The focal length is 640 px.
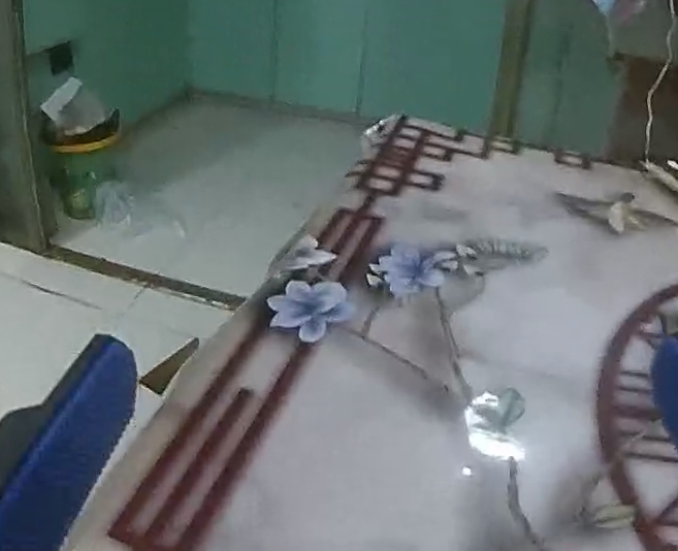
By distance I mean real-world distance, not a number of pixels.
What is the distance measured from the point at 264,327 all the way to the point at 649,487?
10.03 inches

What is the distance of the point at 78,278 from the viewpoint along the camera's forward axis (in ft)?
5.443

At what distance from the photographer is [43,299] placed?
1565mm

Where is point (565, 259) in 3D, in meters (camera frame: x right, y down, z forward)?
(0.185, -0.010, 0.502)

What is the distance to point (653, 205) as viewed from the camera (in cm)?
59.3

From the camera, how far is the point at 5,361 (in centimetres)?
136.5

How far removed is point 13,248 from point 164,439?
166.2 cm

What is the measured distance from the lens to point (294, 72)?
8.791 ft

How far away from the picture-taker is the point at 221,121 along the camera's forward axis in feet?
8.668

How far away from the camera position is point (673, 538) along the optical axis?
0.277 m

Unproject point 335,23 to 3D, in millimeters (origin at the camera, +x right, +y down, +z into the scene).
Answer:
(-23, -1047, 2506)

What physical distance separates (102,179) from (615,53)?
1.535 meters

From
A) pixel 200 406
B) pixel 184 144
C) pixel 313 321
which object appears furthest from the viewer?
pixel 184 144

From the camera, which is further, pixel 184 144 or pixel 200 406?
pixel 184 144

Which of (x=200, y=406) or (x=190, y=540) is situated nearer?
(x=190, y=540)

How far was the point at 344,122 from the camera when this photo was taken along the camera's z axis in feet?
8.905

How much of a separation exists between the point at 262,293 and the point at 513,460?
20.7cm

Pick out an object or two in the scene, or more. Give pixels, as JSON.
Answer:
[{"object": "patterned glass table", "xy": [400, 523]}]
